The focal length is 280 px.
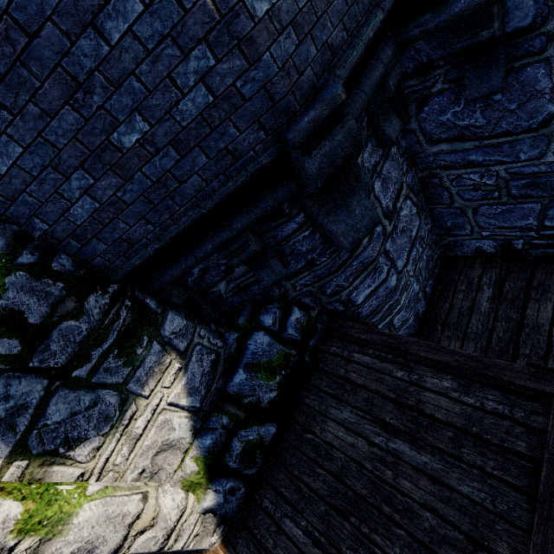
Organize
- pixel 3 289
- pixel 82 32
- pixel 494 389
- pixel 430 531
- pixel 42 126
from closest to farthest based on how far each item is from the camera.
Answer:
pixel 82 32, pixel 42 126, pixel 3 289, pixel 430 531, pixel 494 389

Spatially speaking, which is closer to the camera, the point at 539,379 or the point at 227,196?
the point at 227,196

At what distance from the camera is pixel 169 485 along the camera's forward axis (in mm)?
2824

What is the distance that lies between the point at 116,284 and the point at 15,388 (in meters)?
0.98

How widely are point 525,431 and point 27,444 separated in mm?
3797

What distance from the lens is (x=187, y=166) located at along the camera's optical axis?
1913 mm

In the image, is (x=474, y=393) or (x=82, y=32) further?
(x=474, y=393)

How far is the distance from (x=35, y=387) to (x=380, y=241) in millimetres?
3858

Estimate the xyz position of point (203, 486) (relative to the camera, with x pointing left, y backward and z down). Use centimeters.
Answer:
(77, -291, 220)

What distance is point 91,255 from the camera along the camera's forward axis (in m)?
2.25

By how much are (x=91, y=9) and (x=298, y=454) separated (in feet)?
12.7

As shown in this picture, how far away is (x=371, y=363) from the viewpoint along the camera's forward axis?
3.17 meters

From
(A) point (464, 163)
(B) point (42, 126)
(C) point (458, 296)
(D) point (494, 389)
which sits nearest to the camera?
(B) point (42, 126)

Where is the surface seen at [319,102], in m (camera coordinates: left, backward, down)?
(-0.27, -1.75, -1.10)

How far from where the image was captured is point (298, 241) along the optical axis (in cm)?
309

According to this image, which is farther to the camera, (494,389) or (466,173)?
(466,173)

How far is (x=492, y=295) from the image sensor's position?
4707 millimetres

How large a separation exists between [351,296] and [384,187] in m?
1.53

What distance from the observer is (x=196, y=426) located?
302cm

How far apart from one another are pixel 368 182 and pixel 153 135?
2.21 m

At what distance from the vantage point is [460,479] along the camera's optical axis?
2.23 metres

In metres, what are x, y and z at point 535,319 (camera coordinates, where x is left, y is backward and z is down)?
(-3.91, -4.19, 0.65)

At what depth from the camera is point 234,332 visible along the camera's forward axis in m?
3.47
